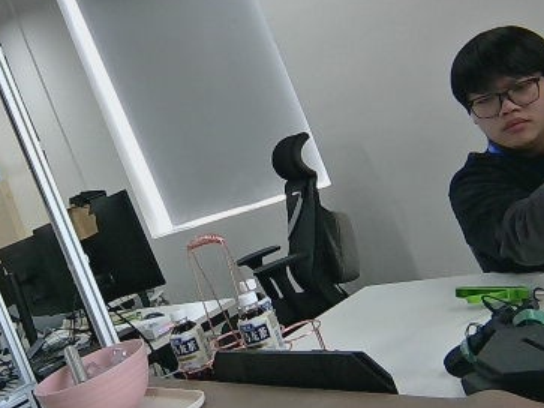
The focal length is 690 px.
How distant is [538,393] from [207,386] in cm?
56.4

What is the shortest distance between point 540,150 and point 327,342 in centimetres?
59.4

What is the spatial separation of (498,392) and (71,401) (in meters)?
0.641

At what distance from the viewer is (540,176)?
1470 millimetres

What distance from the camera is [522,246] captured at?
130.6cm

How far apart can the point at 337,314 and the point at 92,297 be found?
1.994ft

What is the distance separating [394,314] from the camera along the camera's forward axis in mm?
1513

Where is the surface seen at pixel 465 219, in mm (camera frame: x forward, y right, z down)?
(1485, 399, 32)

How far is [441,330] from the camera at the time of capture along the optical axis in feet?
4.296

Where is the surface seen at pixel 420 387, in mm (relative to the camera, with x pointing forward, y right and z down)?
(1098, 227, 283)

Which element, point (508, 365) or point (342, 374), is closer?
point (508, 365)

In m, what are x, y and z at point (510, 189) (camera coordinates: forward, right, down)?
(1.439, 0.474, -0.029)

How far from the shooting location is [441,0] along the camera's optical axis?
9.190ft

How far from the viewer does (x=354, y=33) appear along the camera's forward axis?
3.126m

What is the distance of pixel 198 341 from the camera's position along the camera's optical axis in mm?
1239

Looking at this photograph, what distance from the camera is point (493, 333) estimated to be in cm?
92.2

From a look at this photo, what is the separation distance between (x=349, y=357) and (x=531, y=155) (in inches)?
31.31

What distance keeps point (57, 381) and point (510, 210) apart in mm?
879

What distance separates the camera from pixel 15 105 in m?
1.319
